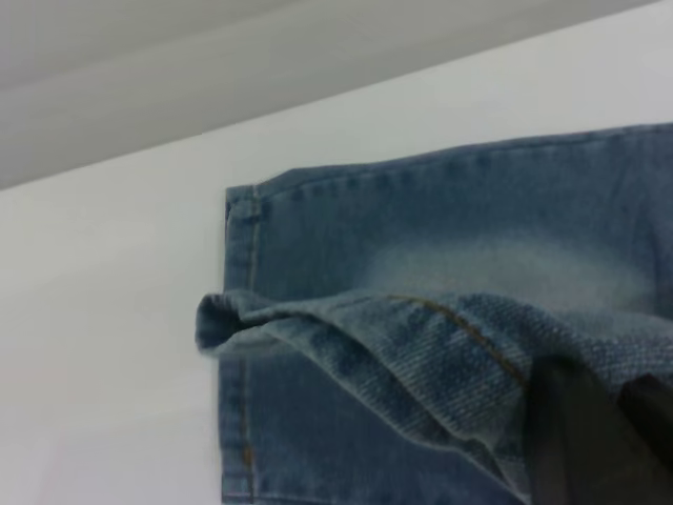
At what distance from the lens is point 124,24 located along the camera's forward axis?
1.392 ft

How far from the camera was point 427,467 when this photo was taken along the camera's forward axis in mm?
342

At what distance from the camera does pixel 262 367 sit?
371 millimetres

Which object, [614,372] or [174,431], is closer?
[614,372]

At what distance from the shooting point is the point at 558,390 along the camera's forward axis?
0.111 metres

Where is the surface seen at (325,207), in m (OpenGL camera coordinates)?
(-0.011, 0.033, -0.406)

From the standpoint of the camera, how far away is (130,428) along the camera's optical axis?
359 millimetres

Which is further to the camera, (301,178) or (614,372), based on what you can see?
(301,178)

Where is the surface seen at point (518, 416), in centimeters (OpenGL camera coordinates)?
(3.2, -2.9, -11.8)

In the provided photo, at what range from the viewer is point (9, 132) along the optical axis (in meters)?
0.452

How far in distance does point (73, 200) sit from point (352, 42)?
9.06 inches

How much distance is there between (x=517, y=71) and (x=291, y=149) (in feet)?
0.568

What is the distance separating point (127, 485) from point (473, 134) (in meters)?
0.306

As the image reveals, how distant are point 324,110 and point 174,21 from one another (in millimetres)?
116

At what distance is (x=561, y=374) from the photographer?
11.7cm

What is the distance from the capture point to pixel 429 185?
40.9 centimetres

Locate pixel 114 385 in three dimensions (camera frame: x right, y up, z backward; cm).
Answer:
(-13.1, -7.2, -37.0)

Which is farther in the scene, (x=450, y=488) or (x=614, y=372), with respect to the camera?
(x=450, y=488)

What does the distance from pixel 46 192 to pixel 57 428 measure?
0.516 ft

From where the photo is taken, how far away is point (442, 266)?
38.5 centimetres

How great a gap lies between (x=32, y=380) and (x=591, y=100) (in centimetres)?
40.3
